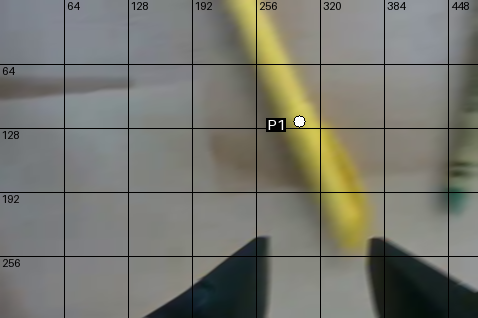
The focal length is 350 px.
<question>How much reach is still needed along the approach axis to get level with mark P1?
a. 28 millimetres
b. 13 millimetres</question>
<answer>a</answer>
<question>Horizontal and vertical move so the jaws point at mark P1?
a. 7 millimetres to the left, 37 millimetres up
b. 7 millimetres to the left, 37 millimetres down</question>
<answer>a</answer>
